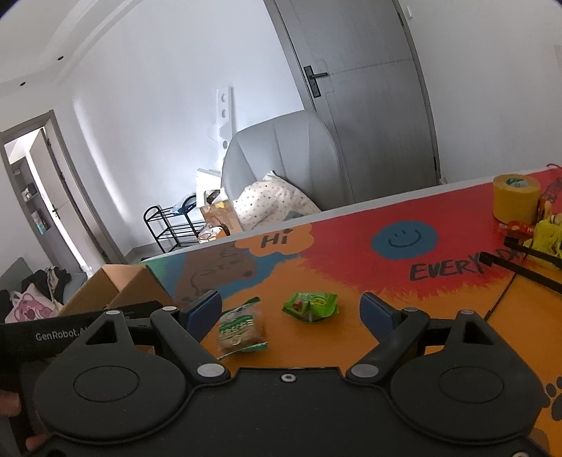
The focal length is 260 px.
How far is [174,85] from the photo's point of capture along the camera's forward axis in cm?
172.1

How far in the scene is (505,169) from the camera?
785mm

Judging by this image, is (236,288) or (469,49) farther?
(469,49)

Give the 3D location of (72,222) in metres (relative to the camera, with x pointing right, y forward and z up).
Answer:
(-2.657, 2.397, 0.122)

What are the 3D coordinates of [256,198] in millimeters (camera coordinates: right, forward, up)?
(-119, 949, 122)

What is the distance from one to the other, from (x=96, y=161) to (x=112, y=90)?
837mm

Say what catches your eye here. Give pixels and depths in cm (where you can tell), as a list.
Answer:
- green snack bag (311, 306): 26.4 cm
- yellow tape roll (515, 197)

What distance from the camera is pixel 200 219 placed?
82.36 inches

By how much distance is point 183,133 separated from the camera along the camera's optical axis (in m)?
1.927

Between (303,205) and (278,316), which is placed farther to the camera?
(303,205)

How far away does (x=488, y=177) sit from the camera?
39.2 centimetres

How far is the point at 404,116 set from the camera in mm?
1598

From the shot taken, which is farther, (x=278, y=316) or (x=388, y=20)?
(x=388, y=20)

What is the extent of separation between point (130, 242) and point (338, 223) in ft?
9.840

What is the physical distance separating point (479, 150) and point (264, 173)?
104.9 cm

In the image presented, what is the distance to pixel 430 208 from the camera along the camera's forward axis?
0.382 meters

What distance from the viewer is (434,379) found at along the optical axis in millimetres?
48

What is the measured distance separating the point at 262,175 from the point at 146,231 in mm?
2118
